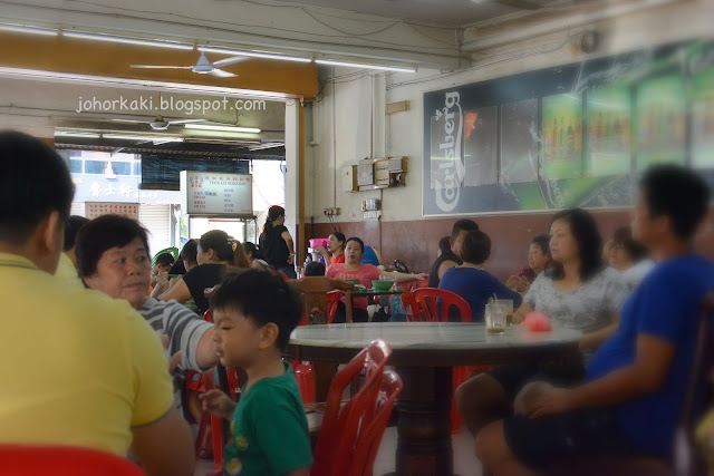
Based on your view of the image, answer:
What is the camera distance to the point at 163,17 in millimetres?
6543

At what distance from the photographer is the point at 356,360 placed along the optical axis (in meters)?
1.86

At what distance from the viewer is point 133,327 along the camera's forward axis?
3.42ft

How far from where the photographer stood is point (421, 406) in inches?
110

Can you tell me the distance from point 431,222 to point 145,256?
589 cm

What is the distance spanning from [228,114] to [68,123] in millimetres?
2178

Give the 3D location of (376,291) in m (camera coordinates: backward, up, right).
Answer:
(-5.54, -0.39, 0.14)

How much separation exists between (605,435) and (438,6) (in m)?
6.61

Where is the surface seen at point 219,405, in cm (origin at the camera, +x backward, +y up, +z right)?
(-176, -39, -32)

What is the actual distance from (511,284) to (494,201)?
2.01 meters

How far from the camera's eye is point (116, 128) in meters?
11.1

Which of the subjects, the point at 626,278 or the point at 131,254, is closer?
the point at 626,278

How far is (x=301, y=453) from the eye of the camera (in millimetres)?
1553

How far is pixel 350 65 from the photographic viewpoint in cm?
744

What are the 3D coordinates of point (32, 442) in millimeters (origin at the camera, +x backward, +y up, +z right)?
(-918, -246, -390)

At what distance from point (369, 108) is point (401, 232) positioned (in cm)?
153

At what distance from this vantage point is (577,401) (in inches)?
31.4

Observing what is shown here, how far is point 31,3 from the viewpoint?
6098 mm

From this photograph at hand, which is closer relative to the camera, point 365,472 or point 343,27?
point 365,472

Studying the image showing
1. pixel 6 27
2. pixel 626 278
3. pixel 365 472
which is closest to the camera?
pixel 626 278

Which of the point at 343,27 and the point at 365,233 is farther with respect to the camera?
the point at 365,233

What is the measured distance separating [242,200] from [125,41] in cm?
430

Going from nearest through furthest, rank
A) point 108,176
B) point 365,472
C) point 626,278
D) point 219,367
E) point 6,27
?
point 626,278
point 365,472
point 219,367
point 6,27
point 108,176
